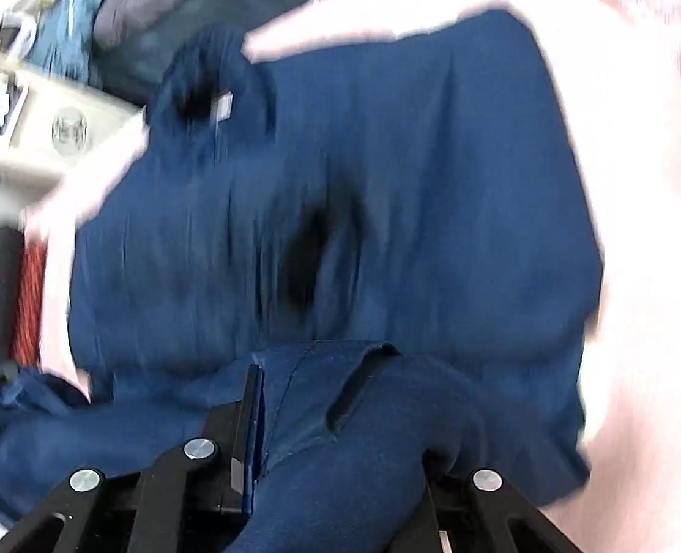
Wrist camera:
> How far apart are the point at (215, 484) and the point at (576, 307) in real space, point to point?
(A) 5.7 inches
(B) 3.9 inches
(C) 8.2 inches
C
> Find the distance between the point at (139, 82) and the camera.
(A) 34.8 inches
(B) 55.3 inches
B
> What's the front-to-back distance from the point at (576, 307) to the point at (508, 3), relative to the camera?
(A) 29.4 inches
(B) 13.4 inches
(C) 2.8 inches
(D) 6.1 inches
C
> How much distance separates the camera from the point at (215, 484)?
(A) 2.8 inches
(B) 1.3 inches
A
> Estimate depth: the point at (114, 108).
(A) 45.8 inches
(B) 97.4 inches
A
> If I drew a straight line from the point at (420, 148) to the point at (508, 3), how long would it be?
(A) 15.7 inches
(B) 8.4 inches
B
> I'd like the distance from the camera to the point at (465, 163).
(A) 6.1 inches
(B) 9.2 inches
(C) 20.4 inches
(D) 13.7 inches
B
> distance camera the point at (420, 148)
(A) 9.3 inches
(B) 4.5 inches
A
